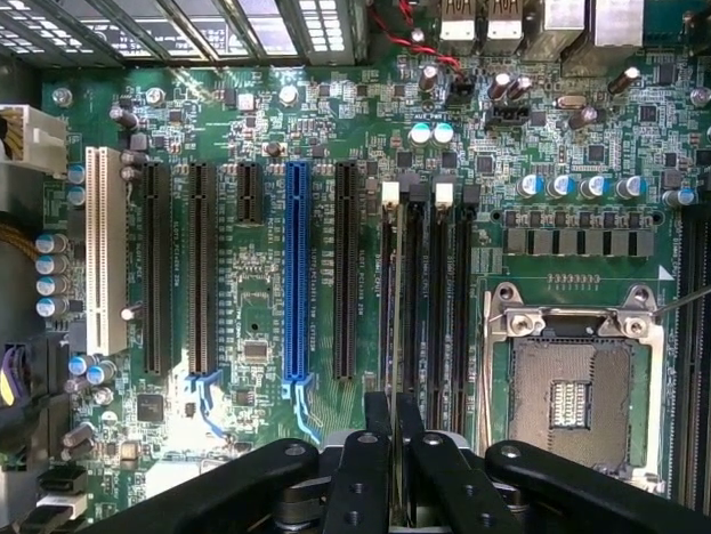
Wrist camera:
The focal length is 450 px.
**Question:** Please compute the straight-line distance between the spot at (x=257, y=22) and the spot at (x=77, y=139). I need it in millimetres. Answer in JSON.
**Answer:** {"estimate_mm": 100}

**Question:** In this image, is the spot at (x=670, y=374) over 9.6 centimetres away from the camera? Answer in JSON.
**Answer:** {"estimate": true}

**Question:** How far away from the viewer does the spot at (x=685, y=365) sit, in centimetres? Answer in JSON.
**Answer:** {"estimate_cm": 18.6}

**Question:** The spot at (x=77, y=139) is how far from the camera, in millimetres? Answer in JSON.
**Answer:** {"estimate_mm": 196}

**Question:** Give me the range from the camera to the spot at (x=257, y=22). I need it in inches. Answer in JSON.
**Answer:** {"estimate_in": 6.3}

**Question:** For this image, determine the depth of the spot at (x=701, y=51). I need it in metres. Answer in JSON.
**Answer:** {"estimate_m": 0.182}

